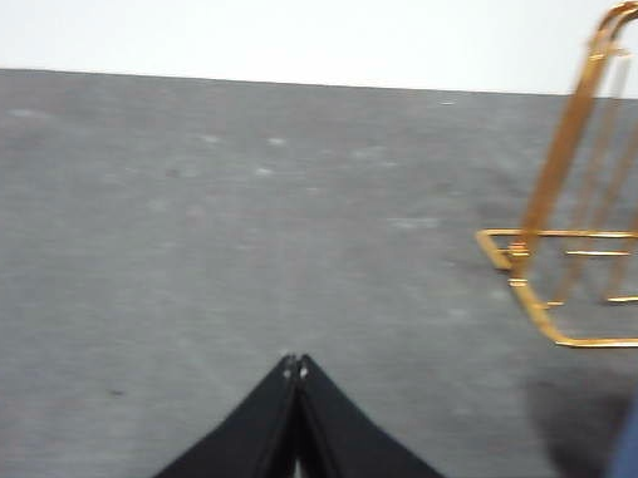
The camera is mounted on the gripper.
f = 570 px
Along the camera's viewing axis, pixel x=28, y=291 is 0.325 m out.
Looking at pixel x=536, y=198 and pixel x=214, y=474, what sits nearer the lens is pixel x=214, y=474.
In this image, pixel x=201, y=144 is behind pixel x=30, y=200 by roughly 0.115 m.
The 3D distance between pixel x=30, y=200 and pixel x=285, y=139 comes to 0.239 m.
Measured from the camera, pixel x=574, y=190 is 0.520 m away.
In camera coordinates, pixel x=285, y=139 has a depth of 0.557 m.
